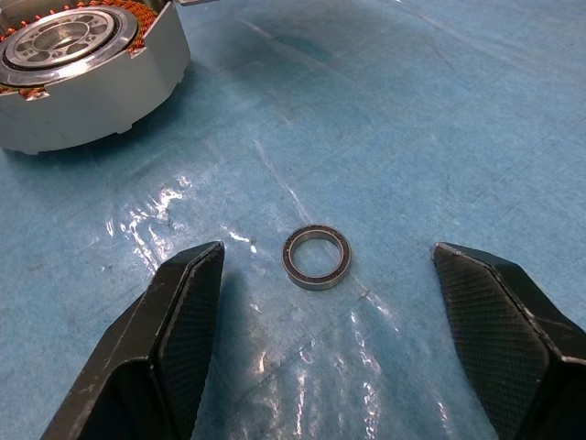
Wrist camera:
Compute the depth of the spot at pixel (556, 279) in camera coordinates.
It's 97mm away.
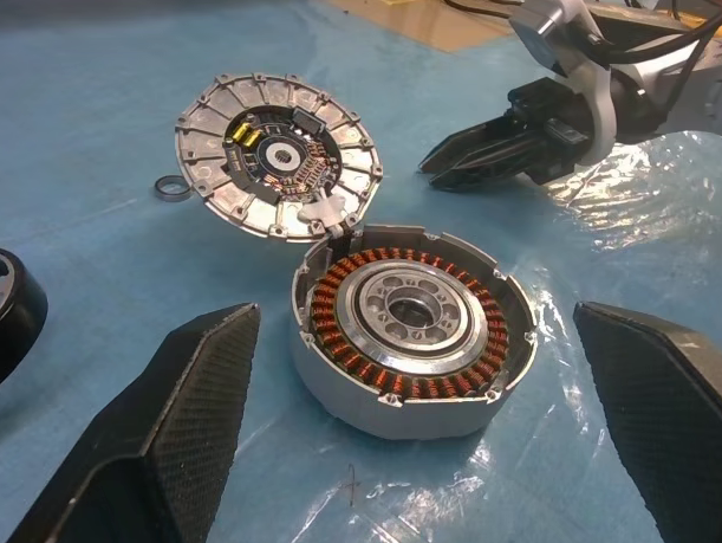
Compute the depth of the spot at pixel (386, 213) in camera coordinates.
It's 275mm away.
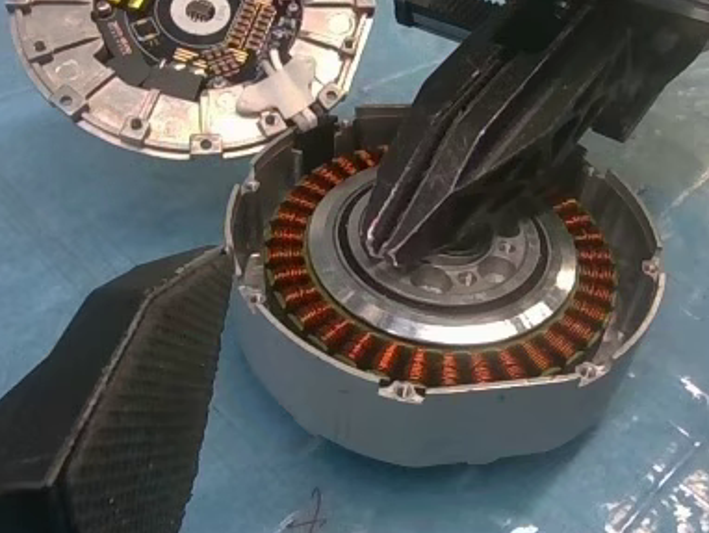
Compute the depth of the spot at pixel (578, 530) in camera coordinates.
It's 149mm away.
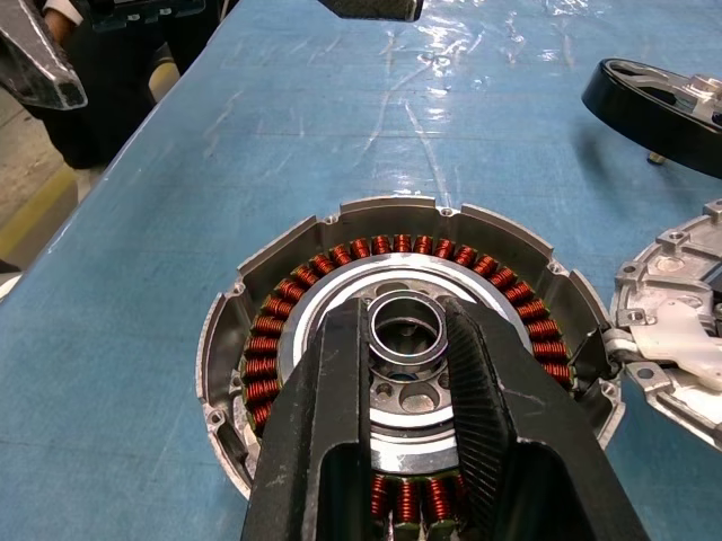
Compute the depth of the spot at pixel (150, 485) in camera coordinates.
It's 115mm away.
